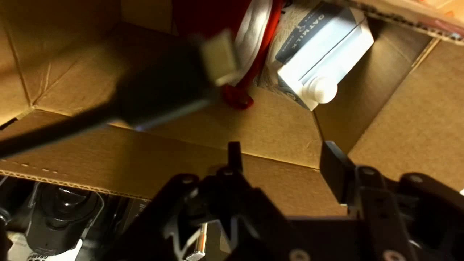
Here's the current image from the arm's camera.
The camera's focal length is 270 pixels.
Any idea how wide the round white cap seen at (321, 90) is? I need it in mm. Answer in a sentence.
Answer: It's about 27 mm across.
